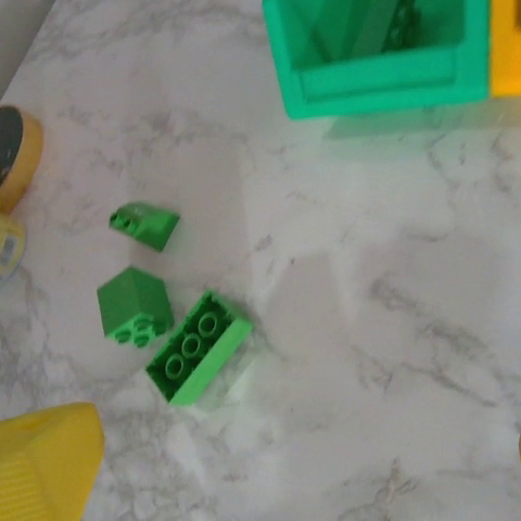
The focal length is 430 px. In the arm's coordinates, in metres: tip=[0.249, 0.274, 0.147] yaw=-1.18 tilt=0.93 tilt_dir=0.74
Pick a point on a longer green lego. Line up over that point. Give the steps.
Longer green lego: at (214, 330)
Where the gripper would land: (429, 443)
Offset right in the image ≈ -0.112 m
Offset up in the image ≈ 0.061 m
Image right, in the arm's axes = (cos(yaw), sin(yaw)) = (cos(-1.18), sin(-1.18)) = (0.381, -0.925)
Image up, in the arm's axes = (-sin(yaw), cos(yaw)) = (0.925, 0.381)
Move = offset right × image right + offset up × image up = -0.112 × (0.381, -0.925) + 0.061 × (0.925, 0.381) = (0.014, 0.127) m
Target = tip + move = (0.249, 0.274) + (0.014, 0.127) = (0.263, 0.401) m
Distance to move = √(0.014² + 0.127²) = 0.128 m
Lined up before the move (within 0.02 m)? 0.128 ≥ 0.02, so no
